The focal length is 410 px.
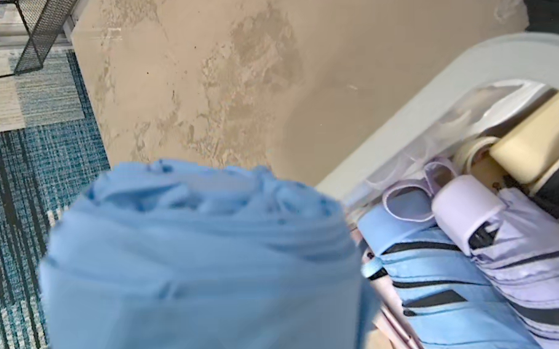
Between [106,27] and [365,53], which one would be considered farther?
[106,27]

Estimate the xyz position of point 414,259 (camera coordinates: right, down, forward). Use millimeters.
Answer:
(73, 43, 269)

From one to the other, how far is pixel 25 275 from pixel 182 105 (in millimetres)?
363

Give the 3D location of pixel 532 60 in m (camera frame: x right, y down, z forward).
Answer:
(0.079, -0.036, 0.151)

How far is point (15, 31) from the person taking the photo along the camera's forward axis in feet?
2.059

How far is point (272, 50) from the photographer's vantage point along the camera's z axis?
15.51 inches

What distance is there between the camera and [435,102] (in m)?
0.174

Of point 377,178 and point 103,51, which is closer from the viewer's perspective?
point 377,178

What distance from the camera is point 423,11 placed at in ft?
0.989

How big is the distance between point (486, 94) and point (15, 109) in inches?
27.88

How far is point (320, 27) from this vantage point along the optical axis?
355 millimetres

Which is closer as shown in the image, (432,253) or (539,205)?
(539,205)

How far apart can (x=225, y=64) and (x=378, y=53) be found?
17.4 cm

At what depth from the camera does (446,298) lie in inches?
10.10

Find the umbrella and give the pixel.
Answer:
[202, 290]

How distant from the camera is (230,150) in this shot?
18.31 inches

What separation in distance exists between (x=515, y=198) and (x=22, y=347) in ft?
2.074

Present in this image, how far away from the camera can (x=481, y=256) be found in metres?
0.239
